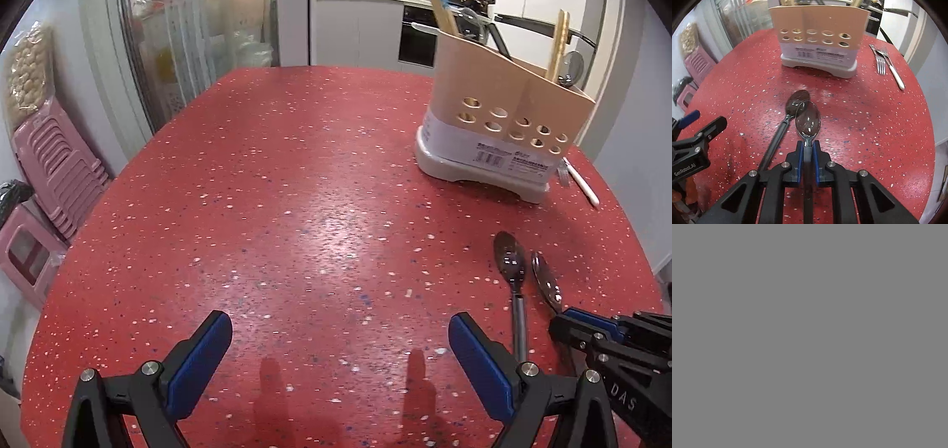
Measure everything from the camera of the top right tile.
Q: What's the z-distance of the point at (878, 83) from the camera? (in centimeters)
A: Maybe 16.5 centimeters.
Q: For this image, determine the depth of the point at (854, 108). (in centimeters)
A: Estimated at 14.4 centimeters.
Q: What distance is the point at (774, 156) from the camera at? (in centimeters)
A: Close to 12.1 centimeters.
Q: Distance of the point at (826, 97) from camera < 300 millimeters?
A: yes
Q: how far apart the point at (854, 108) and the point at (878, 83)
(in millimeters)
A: Somewhere around 90 millimeters.
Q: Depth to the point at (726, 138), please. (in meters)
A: The camera is 0.134 meters from the point at (726, 138).
